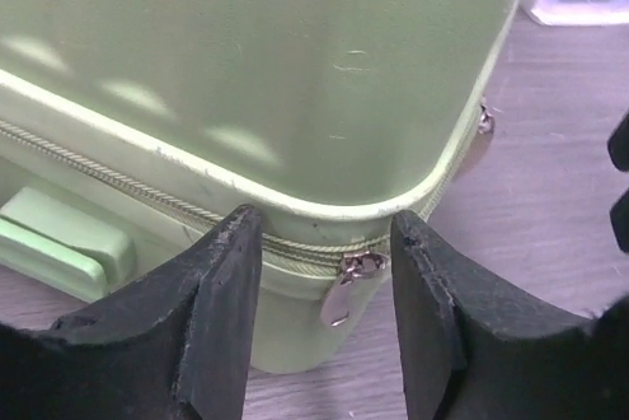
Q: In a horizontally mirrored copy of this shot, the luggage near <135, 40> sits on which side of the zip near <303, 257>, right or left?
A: right
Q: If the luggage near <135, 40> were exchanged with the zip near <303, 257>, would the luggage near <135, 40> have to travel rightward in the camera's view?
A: yes
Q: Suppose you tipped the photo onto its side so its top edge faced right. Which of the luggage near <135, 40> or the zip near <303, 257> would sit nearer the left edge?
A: the zip
